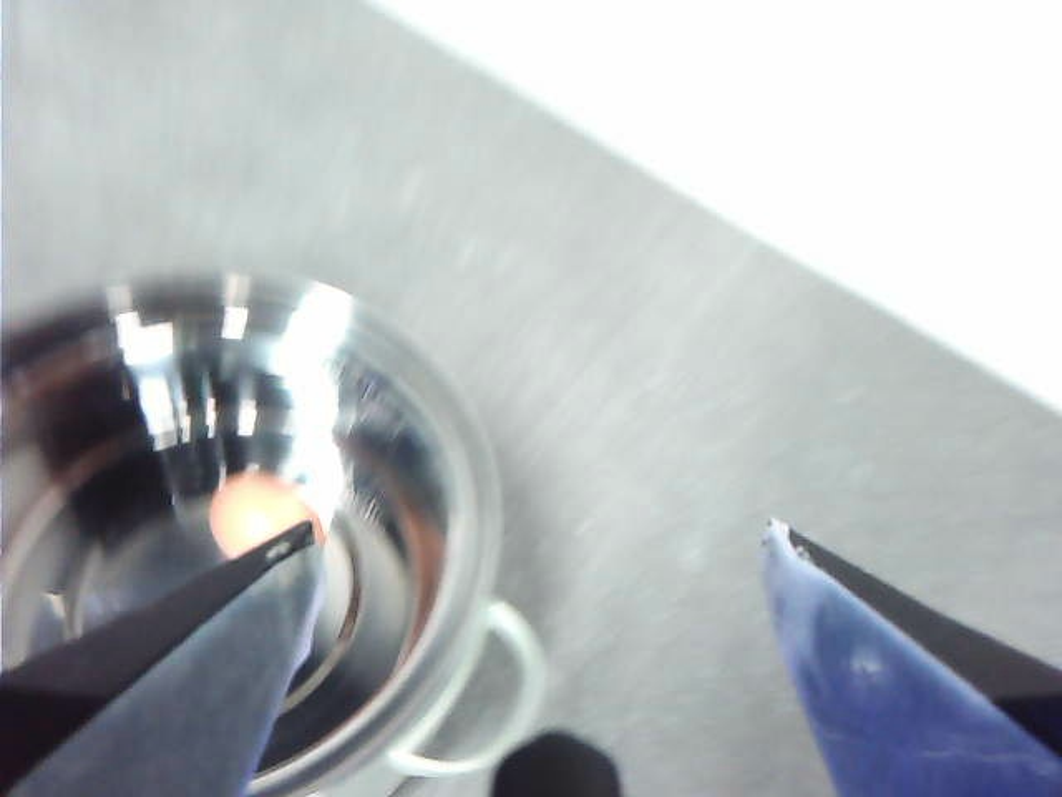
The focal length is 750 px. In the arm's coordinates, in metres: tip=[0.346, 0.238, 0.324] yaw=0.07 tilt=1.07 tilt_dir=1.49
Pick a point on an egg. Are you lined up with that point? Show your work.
Egg: pixel (249, 512)
Spot straight below the gripper: (401, 779)
Offset right in the picture ≈ -0.086 m
Offset up in the picture ≈ 0.130 m
Picture right, in the arm's axes = (cos(yaw), sin(yaw)) = (cos(0.07), sin(0.07)) = (0.998, 0.070)
Picture up, in the arm's axes = (-sin(yaw), cos(yaw)) = (-0.070, 0.998)
Move = offset right × picture right + offset up × picture up = -0.086 × (0.998, 0.070) + 0.130 × (-0.070, 0.998) = (-0.095, 0.124) m
Target = tip + move = (0.346, 0.238) + (-0.095, 0.124) = (0.251, 0.362) m
Distance to move = √((-0.095)² + 0.124²) = 0.156 m
Lined up (within 0.02 m)? 0.156 ≥ 0.02, so no
